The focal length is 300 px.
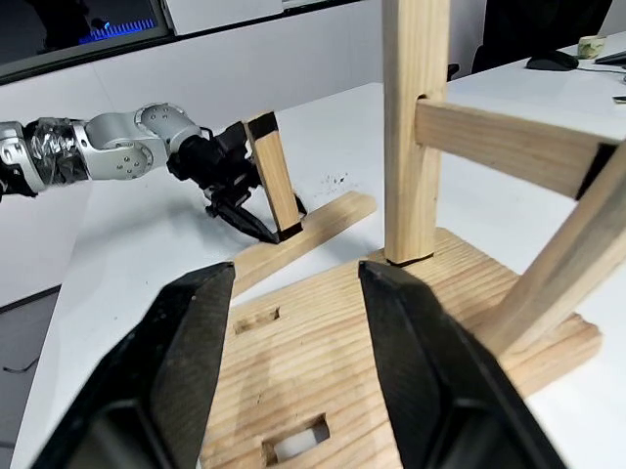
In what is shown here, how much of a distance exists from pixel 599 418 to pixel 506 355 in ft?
0.186

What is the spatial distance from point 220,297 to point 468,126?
5.63 inches

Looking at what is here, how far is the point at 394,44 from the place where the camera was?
16.1 cm

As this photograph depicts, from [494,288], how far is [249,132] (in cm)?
20.8

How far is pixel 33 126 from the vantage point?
29.1 cm

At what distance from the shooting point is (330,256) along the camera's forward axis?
288 mm

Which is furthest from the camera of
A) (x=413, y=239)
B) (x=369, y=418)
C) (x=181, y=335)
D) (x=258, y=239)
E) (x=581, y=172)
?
(x=258, y=239)

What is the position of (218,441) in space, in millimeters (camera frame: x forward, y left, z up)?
(155, 47, -99)

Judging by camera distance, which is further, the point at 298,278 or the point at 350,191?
the point at 350,191

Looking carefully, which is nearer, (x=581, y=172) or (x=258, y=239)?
(x=581, y=172)

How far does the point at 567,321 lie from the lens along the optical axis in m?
0.168

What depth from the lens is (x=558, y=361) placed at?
6.12 inches

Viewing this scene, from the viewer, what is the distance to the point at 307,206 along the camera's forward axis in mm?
368

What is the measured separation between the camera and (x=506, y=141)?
13.0 cm

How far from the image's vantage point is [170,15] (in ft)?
3.624

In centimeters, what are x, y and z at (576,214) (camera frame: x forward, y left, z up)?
(10.4, -9.4, 1.3)

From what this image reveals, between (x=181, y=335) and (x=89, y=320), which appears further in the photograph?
(x=89, y=320)

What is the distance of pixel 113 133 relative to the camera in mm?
305

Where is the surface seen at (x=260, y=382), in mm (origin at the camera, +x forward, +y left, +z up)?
(175, 28, -77)

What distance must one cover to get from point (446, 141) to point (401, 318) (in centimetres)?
13.3

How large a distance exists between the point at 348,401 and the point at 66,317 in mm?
286

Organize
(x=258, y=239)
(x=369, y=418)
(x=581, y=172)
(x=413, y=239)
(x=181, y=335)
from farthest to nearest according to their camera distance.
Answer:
1. (x=258, y=239)
2. (x=413, y=239)
3. (x=369, y=418)
4. (x=581, y=172)
5. (x=181, y=335)

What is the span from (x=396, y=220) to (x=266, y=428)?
6.03 inches
